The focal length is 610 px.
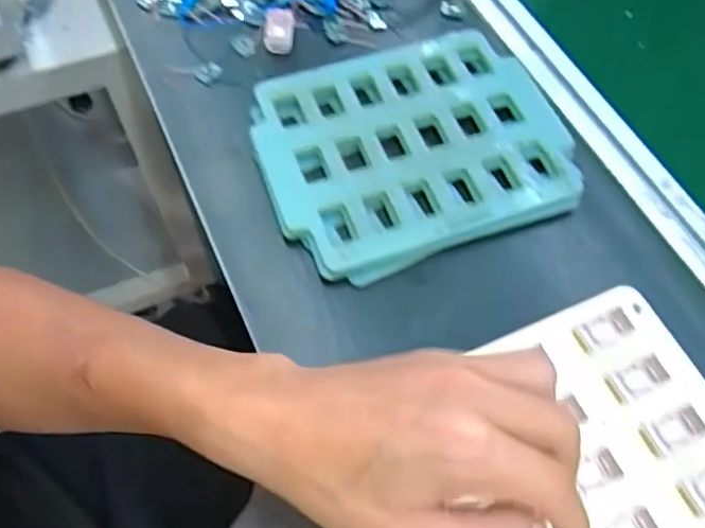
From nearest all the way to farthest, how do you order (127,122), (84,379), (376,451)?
(376,451)
(84,379)
(127,122)

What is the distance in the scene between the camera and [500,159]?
463mm

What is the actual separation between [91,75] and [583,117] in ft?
1.617

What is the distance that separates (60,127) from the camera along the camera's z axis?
126.5 cm

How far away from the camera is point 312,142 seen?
1.540ft

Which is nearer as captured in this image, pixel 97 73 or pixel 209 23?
pixel 209 23

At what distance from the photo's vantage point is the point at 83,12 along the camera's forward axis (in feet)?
2.220

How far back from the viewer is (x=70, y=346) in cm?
28.1

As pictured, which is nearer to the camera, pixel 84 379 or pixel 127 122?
pixel 84 379

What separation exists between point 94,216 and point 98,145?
0.151 meters

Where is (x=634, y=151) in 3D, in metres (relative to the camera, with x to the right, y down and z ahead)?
(0.223, -0.089, 0.488)

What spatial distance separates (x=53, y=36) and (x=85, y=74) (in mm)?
65

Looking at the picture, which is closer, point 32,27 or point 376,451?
point 376,451

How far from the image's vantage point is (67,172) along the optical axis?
127.7cm

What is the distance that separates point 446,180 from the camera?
18.06 inches

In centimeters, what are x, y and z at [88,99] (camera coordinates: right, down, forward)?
(-58.3, -36.3, 136.9)

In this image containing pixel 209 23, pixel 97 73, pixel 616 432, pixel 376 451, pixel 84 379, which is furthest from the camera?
pixel 97 73

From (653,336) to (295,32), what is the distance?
379mm

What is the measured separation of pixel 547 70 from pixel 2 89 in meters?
0.533

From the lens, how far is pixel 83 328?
0.958 feet

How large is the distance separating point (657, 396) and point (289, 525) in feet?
2.506

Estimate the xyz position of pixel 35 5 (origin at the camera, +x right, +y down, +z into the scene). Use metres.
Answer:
(-0.353, -0.287, 0.694)

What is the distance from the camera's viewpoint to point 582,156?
475mm
